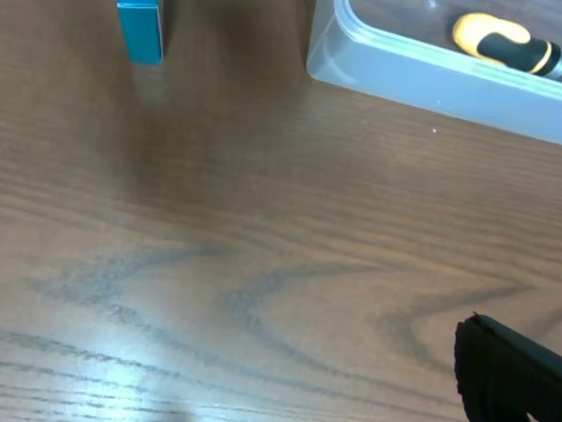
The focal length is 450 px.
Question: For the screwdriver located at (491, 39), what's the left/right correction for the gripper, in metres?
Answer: Right: 0.171 metres.

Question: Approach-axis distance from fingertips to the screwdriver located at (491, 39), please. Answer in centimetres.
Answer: 23.8 centimetres.

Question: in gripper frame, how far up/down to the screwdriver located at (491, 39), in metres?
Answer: Up: 0.025 metres.

